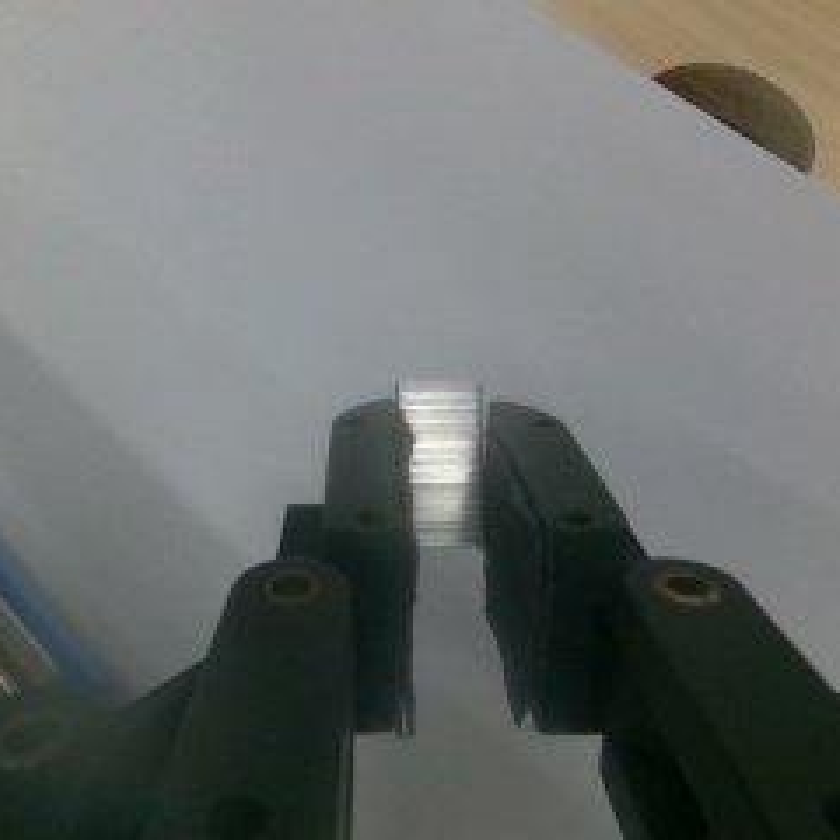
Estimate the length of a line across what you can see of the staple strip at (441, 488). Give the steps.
True span ≈ 2.1 cm
Edges: (441, 383), (441, 547)
Apparent span = 547 - 383 = 164 px
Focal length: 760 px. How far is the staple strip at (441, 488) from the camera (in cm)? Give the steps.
Depth = focal length * true span / apparent span = 760 * 2.1 / 164 = 9.7 cm
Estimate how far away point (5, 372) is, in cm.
15.5
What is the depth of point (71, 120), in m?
0.179
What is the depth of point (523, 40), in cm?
18.7
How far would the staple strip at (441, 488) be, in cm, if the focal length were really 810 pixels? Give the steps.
Depth = focal length * true span / apparent span = 810 * 2.1 / 164 = 10.4 cm
